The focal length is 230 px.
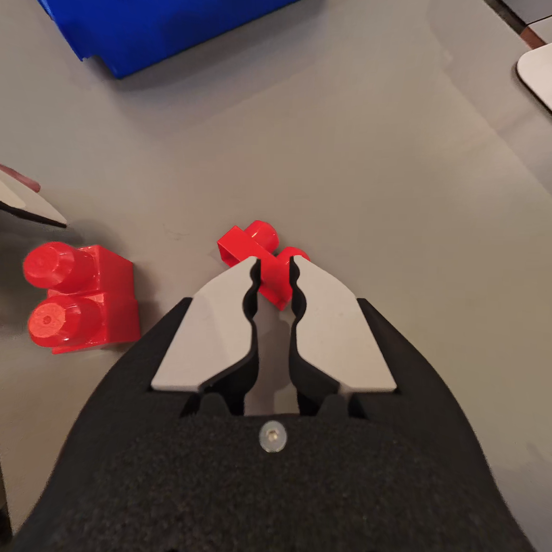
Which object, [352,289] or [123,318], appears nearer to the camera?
[123,318]

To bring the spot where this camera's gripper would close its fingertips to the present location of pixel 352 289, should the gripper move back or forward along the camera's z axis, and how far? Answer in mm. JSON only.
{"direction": "forward", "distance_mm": 41}

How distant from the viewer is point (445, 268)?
0.190 m

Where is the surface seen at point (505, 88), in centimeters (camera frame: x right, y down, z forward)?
(23.6, -19.3, 23.8)

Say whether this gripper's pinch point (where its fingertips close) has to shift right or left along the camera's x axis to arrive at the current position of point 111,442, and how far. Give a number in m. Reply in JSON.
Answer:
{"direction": "left", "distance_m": 0.036}

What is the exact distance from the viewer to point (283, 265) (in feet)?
0.511

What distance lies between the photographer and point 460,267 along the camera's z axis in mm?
190

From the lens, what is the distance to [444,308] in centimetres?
18.2

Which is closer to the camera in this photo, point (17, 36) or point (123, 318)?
point (123, 318)

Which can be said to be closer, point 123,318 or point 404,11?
point 123,318

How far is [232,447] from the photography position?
0.047 metres

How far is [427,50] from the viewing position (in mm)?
250

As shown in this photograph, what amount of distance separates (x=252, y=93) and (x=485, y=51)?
25.8cm

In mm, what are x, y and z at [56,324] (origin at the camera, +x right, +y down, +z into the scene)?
(-112, 24, 118)

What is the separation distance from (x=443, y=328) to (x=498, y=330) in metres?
0.043

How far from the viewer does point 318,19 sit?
0.259 meters

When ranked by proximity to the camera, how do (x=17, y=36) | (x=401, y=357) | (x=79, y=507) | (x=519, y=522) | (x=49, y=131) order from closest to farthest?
(x=79, y=507)
(x=401, y=357)
(x=519, y=522)
(x=49, y=131)
(x=17, y=36)

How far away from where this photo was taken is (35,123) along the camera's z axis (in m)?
0.217

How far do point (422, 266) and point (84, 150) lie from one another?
0.314m

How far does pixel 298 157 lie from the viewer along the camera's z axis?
214 millimetres

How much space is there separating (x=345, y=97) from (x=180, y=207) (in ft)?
0.647

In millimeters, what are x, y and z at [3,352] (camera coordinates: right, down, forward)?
(-197, 56, 168)

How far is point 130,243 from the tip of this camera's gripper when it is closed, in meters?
0.129

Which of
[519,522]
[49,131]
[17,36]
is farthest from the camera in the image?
[17,36]

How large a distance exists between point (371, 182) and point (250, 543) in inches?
9.14

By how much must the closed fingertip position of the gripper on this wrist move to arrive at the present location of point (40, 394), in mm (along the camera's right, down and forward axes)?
(-164, 92, 18)

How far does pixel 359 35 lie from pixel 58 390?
431mm
